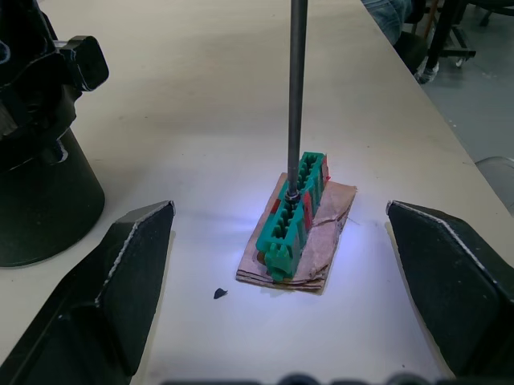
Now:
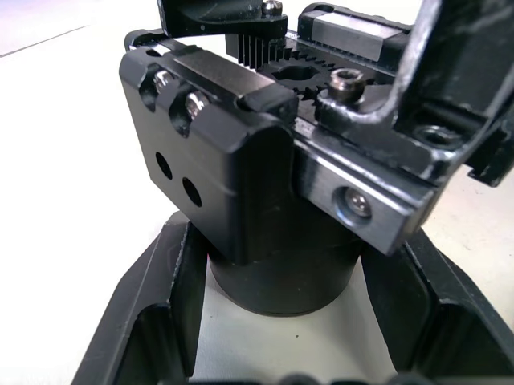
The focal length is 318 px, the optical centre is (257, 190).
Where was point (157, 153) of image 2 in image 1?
out of view
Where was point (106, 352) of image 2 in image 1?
on the gripper
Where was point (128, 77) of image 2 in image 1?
out of view
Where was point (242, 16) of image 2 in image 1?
out of view
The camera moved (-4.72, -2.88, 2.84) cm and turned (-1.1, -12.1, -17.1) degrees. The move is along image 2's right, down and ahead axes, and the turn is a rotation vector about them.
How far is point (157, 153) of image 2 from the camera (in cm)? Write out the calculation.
Same point in image 1: out of view, so can't triangulate
Depth ≈ 7.0 cm
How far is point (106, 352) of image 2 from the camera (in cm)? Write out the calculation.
Same point in image 1: it moves with the camera, so can't triangulate
Depth ≈ 5.3 cm
